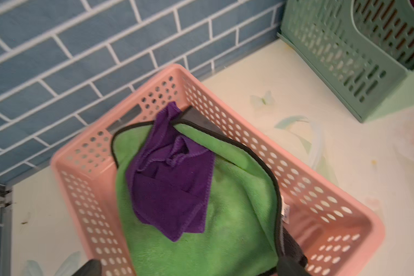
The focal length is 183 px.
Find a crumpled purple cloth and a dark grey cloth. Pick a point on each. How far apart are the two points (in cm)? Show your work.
Crumpled purple cloth: pixel (173, 185), depth ≈ 28.8 cm
Dark grey cloth: pixel (200, 117), depth ≈ 33.4 cm
Gap across the image ≈ 11.6 cm
Depth gap = 33.4 − 28.8 = 4.6 cm
Straight-line distance = √(gap across the image² + depth gap²) = √(11.6² + 4.6²) = 12.5 cm
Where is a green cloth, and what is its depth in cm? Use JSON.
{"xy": [216, 223], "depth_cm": 25.9}
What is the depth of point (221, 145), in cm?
27.0
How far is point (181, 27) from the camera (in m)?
0.313
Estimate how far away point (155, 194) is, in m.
0.279
